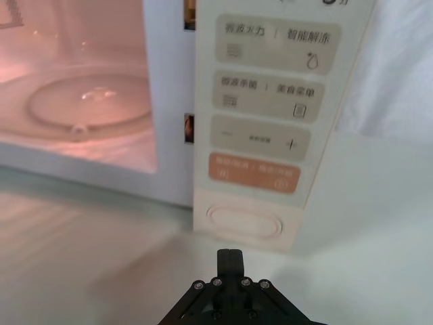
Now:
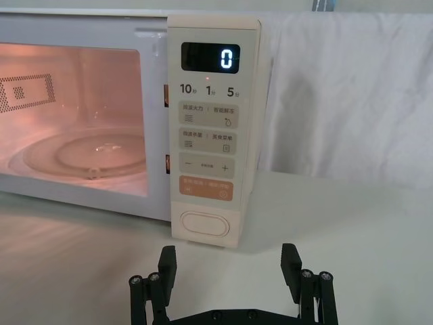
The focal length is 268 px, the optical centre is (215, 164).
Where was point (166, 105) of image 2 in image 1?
[189, 27]
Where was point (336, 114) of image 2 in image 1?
[404, 50]
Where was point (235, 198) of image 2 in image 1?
[299, 191]
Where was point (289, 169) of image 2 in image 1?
hidden
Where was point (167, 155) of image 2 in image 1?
[189, 115]
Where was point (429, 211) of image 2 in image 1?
out of view
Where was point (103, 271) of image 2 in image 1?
[97, 287]
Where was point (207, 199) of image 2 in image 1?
[253, 189]
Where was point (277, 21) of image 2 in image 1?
out of view
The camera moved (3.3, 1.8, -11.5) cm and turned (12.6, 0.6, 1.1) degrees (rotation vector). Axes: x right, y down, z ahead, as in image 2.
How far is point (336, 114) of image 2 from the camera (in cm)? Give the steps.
Same point in image 1: (404, 50)
Lens distortion: small
Without the rotation = (404, 50) rotated by (-12.6, -0.6, -1.1) degrees = (386, 112)
Parallax in x = 386 - 336 = 50 px
Pixels from centre = 386 - 215 = 171 px
Depth = (focal length * move right - pixels from centre * move ahead) / parallax = (268 * 3.3 - 171 * (-11.5)) / 50 = (884.4 - (-1966.5)) / 50 = 2850.9 / 50 = 57.0 cm
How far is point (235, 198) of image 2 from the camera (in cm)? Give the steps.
Same point in image 1: (299, 191)
Lens distortion: small
Without the rotation = (299, 191) rotated by (-12.6, -0.6, -1.1) degrees = (301, 251)
Parallax in x = 301 - 235 = 66 px
Pixels from centre = 301 - 215 = 86 px
Depth = (focal length * move right - pixels from centre * move ahead) / parallax = (268 * 3.3 - 86 * (-11.5)) / 66 = (884.4 - (-989)) / 66 = 1873.4 / 66 = 28.4 cm
